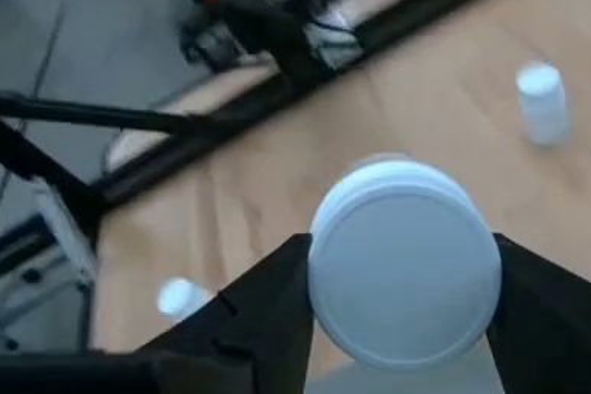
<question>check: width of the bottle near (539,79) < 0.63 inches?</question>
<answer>no</answer>
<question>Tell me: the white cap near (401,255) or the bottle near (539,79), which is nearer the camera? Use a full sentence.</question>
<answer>Measured from the camera, the closer of the white cap near (401,255) and the bottle near (539,79) is the white cap.</answer>
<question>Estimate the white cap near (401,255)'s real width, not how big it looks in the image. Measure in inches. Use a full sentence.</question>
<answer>Measured across, the white cap near (401,255) comes to 1.3 inches.</answer>
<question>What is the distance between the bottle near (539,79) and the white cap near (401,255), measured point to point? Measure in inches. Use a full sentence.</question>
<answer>The bottle near (539,79) and the white cap near (401,255) are 15.5 inches apart.</answer>
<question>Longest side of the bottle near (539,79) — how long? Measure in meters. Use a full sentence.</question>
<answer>Tip to tip, the bottle near (539,79) measures about 0.079 meters.</answer>
